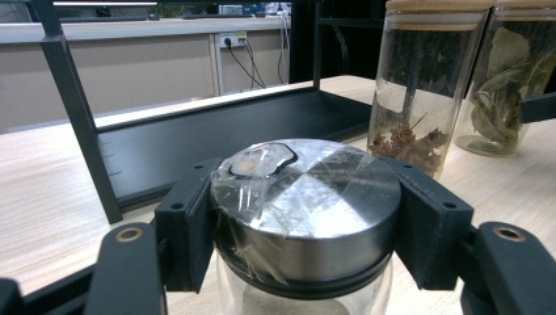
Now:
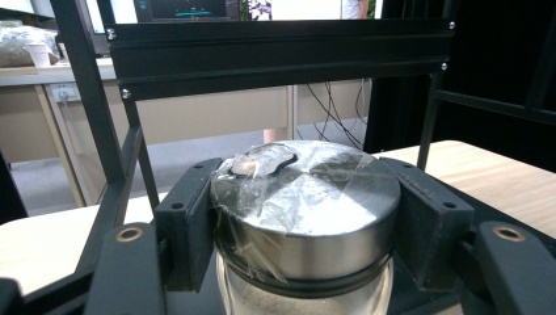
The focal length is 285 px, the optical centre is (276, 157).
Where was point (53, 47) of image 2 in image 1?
out of view
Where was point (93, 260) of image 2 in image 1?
[52, 39]
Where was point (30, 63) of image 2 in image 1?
out of view
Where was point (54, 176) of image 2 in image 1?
out of view
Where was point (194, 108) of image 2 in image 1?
[113, 77]
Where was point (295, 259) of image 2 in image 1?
moved
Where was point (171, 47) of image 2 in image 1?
out of view
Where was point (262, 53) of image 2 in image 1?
out of view
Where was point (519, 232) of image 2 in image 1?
on the gripper
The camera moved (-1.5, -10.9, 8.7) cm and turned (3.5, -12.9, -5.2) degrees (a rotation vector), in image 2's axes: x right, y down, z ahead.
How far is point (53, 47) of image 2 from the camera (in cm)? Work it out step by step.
In image 1: out of view, so can't triangulate
Depth ≈ 139.0 cm
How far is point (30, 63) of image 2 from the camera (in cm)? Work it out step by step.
In image 1: out of view, so can't triangulate
Depth ≈ 126.5 cm
